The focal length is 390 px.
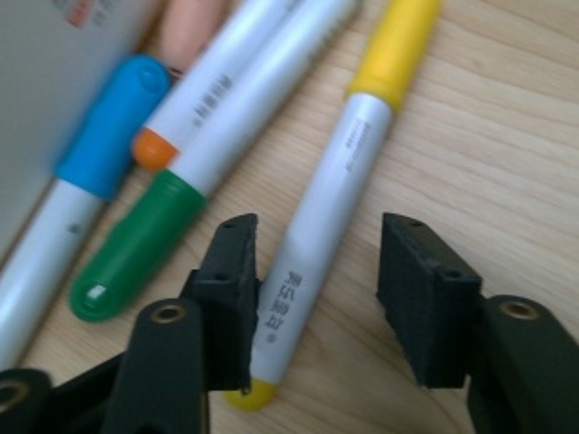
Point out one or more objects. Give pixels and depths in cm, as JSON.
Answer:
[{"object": "blue-capped marker", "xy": [73, 194], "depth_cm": 11.4}]

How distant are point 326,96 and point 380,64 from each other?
21 mm

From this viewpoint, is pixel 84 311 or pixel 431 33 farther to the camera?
pixel 431 33

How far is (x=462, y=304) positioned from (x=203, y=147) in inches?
3.12

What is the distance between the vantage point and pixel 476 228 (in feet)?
0.372

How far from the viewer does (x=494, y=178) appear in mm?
116

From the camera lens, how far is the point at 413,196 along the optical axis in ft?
0.386

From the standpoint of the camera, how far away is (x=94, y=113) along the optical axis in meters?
0.117

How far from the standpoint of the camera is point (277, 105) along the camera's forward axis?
0.395ft

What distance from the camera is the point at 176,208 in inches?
4.33

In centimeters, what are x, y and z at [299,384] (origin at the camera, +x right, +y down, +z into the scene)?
(0.3, 4.6, 10.8)

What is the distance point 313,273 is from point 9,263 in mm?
87

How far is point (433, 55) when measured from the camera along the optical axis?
0.422ft

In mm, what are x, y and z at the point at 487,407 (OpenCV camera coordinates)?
(32, 31, 64)

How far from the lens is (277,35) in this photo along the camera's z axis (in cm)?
12.2

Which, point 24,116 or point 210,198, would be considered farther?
point 210,198
